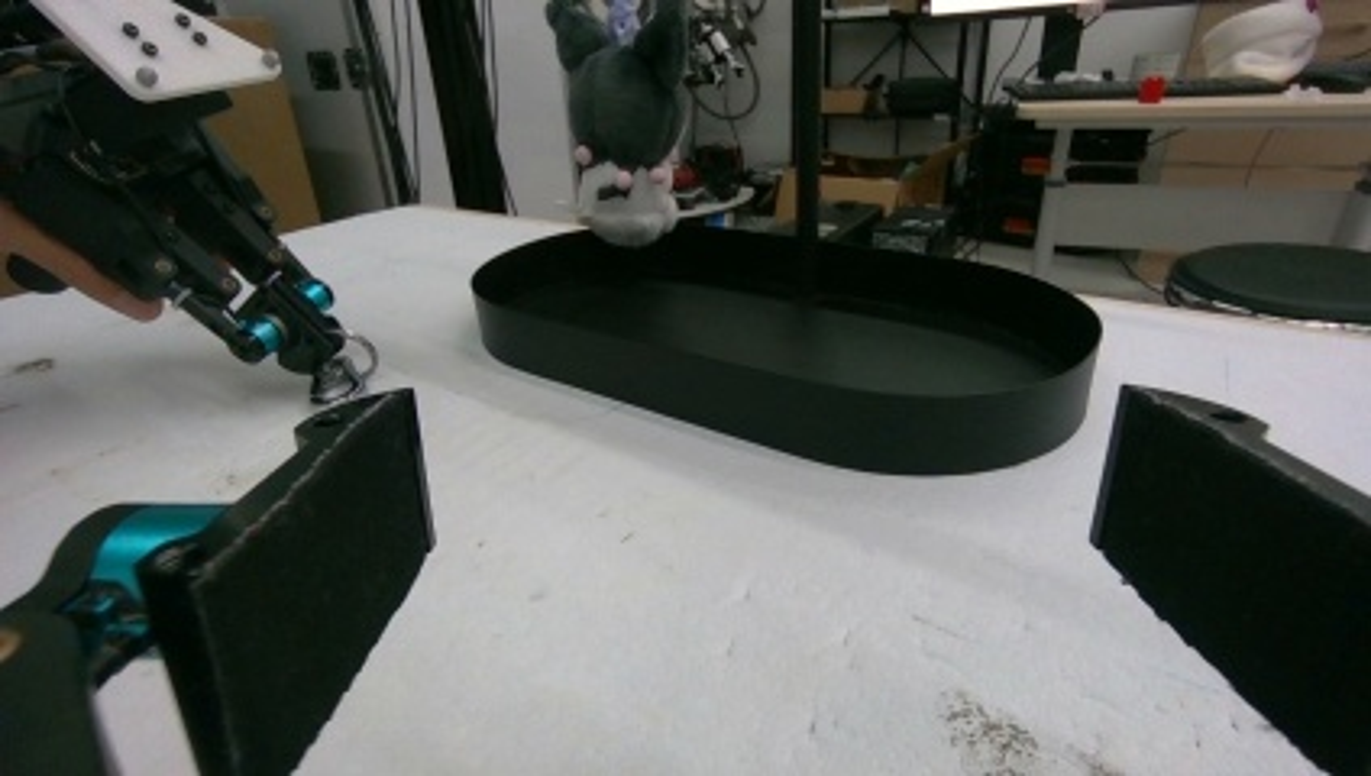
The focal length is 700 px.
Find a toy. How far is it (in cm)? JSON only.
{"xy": [625, 75], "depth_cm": 34.3}
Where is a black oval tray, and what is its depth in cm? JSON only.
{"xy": [887, 363], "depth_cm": 30.4}
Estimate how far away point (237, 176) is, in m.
0.30
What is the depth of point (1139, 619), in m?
0.17
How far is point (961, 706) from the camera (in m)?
0.15
